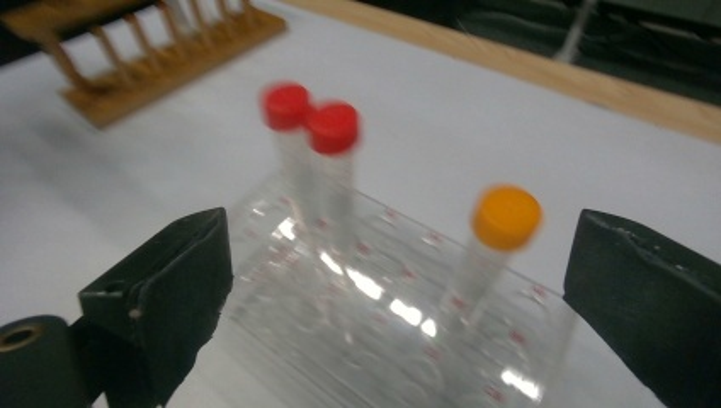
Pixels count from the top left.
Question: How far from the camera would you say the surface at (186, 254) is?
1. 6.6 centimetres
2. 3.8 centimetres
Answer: 1

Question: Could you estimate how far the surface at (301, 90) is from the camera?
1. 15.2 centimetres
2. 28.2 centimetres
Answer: 1

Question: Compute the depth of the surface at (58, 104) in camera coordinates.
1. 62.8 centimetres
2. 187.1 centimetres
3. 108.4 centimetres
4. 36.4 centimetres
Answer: 4

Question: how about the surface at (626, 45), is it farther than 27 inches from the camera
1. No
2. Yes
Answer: 2

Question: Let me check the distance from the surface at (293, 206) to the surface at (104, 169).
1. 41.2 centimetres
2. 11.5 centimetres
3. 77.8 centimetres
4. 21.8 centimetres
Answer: 4

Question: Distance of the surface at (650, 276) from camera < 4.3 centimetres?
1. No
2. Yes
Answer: 1

